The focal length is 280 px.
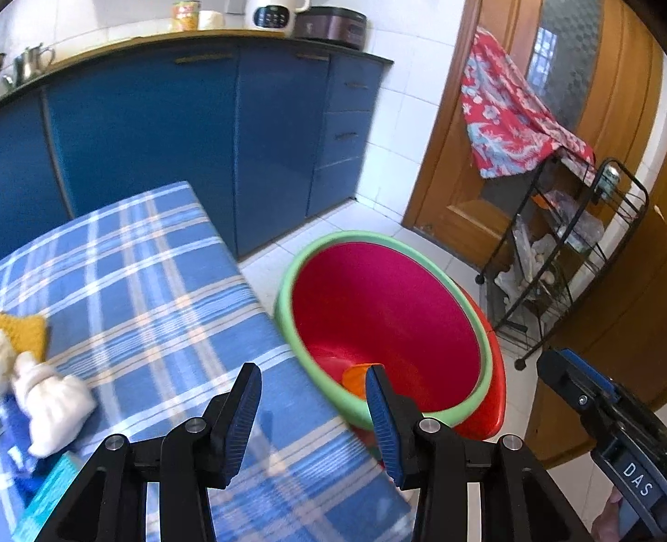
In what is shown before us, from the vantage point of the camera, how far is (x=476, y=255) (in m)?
1.255

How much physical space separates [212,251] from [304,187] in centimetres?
89.3

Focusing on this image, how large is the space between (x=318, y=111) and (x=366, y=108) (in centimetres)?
34.0

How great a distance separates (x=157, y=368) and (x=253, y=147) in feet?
2.487

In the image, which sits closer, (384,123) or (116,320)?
(116,320)

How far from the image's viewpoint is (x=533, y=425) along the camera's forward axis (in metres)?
0.701

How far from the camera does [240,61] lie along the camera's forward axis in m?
0.552

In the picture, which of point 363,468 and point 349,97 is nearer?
point 363,468

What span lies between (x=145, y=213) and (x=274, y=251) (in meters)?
0.810

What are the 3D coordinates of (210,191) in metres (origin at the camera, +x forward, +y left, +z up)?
(0.736, 0.344, 0.233)

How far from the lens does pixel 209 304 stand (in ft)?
0.736

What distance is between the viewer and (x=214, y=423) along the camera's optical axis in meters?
0.072

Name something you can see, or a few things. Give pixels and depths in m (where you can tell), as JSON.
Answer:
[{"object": "blue plaid tablecloth", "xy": [161, 305], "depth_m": 0.214}, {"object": "orange scrap", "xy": [355, 379], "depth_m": 0.456}, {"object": "teal packet", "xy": [46, 498]}, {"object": "blue wrapper", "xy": [18, 429]}]

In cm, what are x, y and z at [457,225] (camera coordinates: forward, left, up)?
(125.5, -59.0, 22.6)

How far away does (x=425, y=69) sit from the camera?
0.955 metres

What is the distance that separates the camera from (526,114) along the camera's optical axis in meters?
0.762

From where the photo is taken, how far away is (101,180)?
1.431ft

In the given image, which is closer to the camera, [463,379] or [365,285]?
[463,379]
